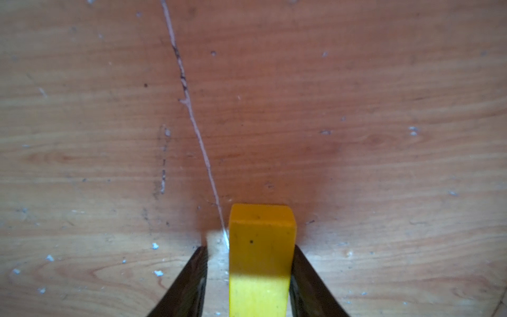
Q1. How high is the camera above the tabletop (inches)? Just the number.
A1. 3.0

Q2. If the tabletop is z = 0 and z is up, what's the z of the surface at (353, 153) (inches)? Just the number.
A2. 0.0

